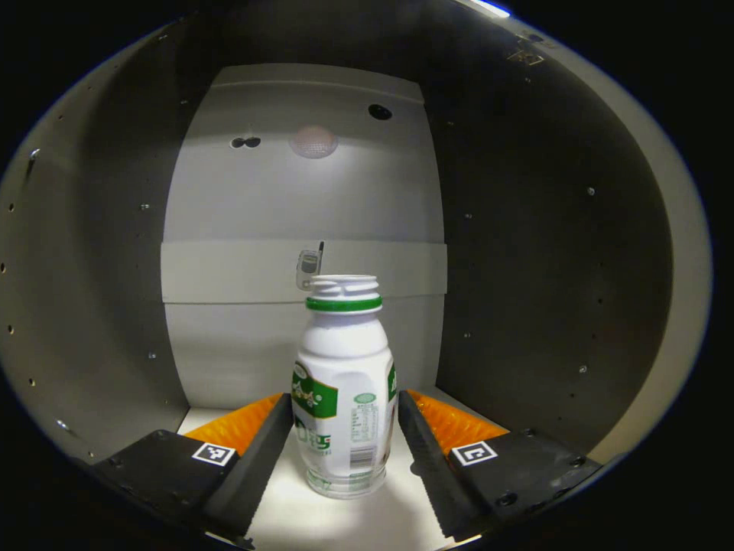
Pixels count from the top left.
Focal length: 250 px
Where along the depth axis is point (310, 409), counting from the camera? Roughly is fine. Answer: The camera is 11 cm from point (310, 409).
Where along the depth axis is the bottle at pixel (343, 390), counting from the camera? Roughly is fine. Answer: The camera is 10 cm from the bottle at pixel (343, 390).
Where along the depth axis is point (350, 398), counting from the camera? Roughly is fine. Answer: The camera is 10 cm from point (350, 398).
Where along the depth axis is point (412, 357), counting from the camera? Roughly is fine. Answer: The camera is 31 cm from point (412, 357).
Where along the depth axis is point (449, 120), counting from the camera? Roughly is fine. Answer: The camera is 28 cm from point (449, 120).
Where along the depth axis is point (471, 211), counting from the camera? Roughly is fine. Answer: The camera is 27 cm from point (471, 211).
